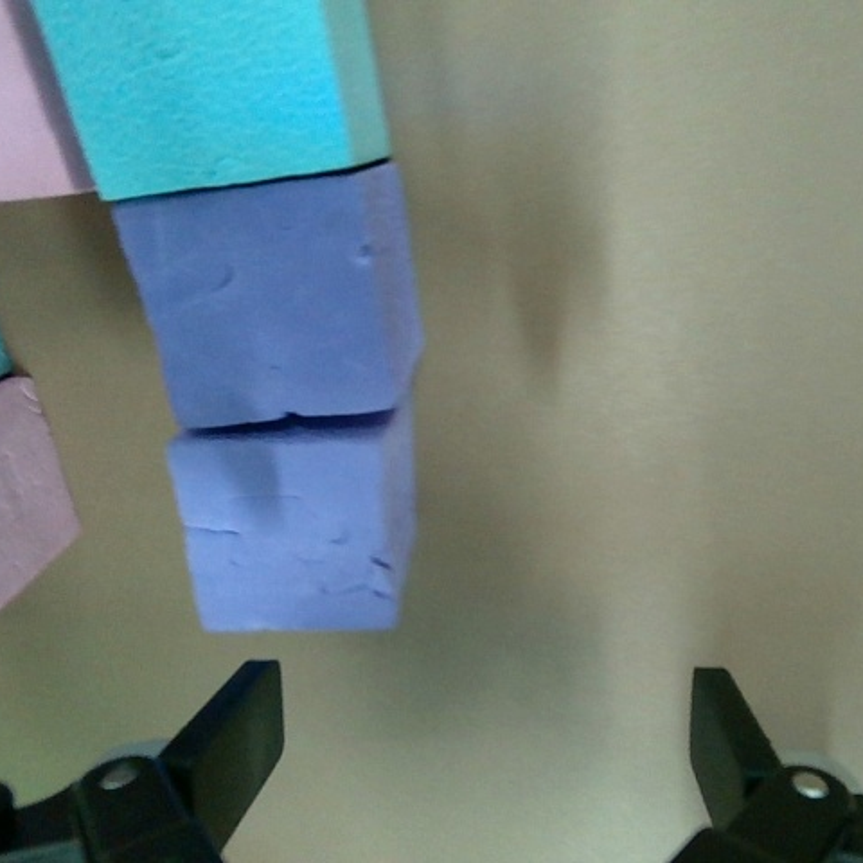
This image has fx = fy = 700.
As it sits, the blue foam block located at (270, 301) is 5.5 centimetres tall.
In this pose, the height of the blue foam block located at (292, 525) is 5.7 centimetres.
